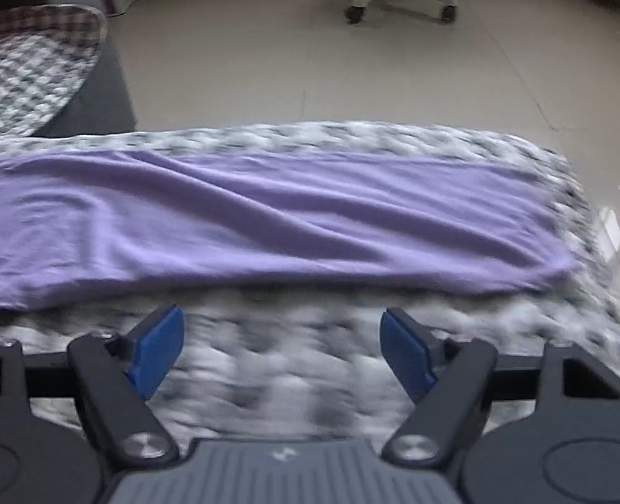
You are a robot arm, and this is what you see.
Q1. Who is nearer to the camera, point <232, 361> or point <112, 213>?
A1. Point <232, 361>

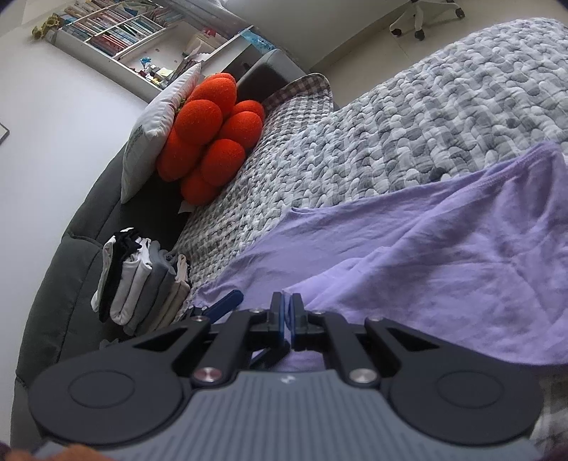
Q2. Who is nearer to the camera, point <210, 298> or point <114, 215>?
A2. Point <210, 298>

